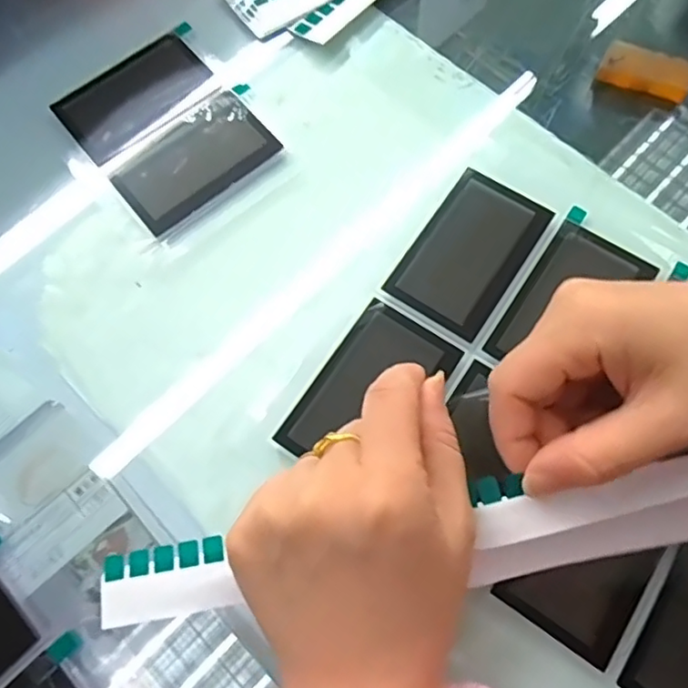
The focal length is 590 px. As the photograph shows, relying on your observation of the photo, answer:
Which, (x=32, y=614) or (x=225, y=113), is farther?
(x=225, y=113)

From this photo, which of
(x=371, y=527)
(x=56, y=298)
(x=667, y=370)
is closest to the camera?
(x=371, y=527)

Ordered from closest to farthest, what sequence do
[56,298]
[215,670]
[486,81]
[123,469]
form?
[215,670] < [123,469] < [56,298] < [486,81]

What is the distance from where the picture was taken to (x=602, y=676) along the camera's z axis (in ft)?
0.776

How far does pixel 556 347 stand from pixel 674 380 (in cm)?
4.0

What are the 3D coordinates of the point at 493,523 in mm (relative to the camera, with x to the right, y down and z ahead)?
(58, 69, 228)

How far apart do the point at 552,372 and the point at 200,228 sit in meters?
0.196

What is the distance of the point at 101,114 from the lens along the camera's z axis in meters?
0.338

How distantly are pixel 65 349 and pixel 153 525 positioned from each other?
0.100 m

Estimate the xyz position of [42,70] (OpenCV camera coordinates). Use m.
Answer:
(-0.178, -0.161, 0.350)

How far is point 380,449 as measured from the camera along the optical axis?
0.187 metres

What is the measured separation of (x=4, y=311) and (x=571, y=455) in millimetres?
280

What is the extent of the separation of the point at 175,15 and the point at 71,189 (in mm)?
131

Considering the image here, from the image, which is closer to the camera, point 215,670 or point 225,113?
point 215,670

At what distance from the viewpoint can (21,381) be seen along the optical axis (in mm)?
294

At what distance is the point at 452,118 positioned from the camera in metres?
0.332

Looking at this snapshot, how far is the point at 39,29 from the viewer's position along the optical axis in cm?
36.0

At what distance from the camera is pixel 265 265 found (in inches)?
12.24

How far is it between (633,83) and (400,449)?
0.872ft

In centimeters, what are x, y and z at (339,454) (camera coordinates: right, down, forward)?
(-0.1, 3.6, 19.5)

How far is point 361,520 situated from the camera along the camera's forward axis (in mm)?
175

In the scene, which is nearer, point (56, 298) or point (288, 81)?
point (56, 298)

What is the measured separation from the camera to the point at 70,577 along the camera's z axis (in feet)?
0.850
